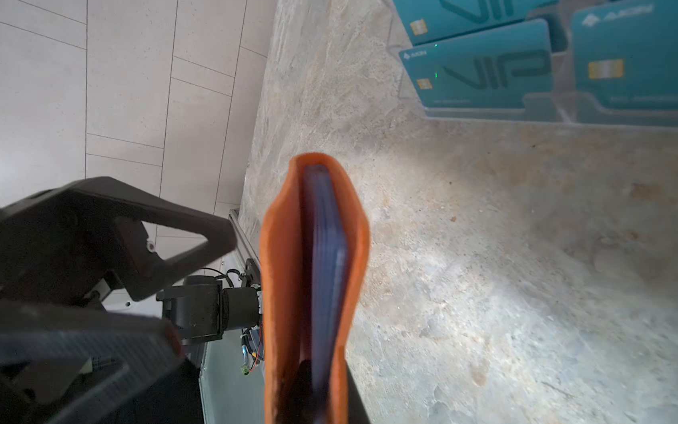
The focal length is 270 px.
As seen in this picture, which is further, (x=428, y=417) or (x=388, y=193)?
(x=388, y=193)

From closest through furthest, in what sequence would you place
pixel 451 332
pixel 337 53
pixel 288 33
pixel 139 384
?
pixel 139 384 → pixel 451 332 → pixel 337 53 → pixel 288 33

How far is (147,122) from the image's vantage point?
53.4 centimetres

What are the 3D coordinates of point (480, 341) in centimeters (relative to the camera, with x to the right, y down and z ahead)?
(9.1, 7.8, 17.8)

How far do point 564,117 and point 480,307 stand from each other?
0.11 meters

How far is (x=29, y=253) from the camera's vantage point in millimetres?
101

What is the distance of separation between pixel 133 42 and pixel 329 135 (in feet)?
1.49

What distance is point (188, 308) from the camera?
34.3 centimetres

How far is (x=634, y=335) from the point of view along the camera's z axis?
128 millimetres

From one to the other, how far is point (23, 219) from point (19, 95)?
1.887 ft

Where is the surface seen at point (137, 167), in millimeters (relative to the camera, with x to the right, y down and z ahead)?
(-434, -89, 549)

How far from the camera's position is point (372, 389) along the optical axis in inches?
9.67

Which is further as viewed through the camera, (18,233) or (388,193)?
(388,193)

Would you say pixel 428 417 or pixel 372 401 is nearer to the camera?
pixel 428 417

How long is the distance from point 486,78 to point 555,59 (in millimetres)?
34

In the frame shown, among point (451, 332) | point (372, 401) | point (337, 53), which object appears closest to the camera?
point (451, 332)

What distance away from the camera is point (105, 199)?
11.8cm

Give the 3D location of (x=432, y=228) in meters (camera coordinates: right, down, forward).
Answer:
(0.071, 0.013, 0.213)

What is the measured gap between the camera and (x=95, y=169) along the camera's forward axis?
51.4 centimetres

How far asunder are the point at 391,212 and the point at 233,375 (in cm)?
51.8

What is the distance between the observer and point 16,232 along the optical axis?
0.316 ft

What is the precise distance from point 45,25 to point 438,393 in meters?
0.74

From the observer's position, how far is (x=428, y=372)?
0.669ft
